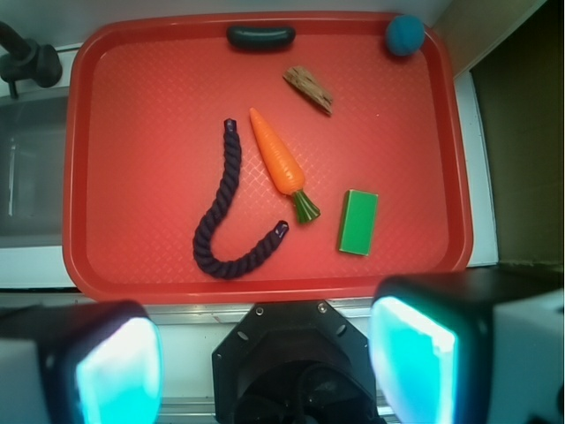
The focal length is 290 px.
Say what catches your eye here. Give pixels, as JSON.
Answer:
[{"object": "blue rope", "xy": [217, 209]}]

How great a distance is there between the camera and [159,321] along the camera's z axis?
300mm
